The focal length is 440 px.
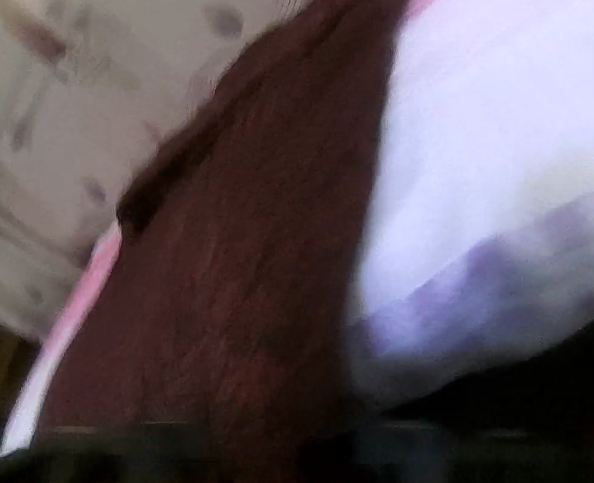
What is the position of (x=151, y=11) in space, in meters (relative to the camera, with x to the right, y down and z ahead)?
(-0.238, -0.398, 0.658)

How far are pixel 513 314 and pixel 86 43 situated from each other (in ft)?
2.701

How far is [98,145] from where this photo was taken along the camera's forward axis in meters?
0.845

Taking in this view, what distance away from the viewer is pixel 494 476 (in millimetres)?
66

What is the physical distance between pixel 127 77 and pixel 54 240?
0.483 m

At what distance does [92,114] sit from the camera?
79.3 centimetres

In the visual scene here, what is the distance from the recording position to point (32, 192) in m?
0.923

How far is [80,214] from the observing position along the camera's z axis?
3.182ft

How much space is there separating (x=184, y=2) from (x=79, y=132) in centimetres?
35.8

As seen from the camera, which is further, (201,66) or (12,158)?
(12,158)

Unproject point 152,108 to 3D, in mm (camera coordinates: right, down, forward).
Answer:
(-266, -255, 783)

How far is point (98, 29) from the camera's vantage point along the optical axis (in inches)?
26.66

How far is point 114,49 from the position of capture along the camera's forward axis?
703mm

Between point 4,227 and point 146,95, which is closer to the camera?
point 146,95

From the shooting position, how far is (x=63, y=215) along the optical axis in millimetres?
969

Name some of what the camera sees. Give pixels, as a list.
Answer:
- shared maroon cloth (247, 270)

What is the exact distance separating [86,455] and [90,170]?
3.076 ft
